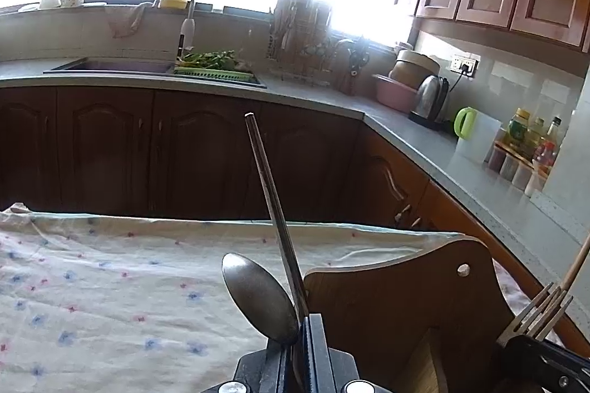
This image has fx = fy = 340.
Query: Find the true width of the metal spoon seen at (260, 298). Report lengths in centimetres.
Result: About 1.5 cm.
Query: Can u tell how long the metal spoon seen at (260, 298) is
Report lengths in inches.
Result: About 1.4 in.
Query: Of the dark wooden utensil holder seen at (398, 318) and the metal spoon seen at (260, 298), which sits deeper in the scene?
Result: The dark wooden utensil holder.
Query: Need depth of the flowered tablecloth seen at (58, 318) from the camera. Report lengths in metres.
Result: About 0.253 m.
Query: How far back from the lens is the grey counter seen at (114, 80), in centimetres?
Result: About 89.3 cm.
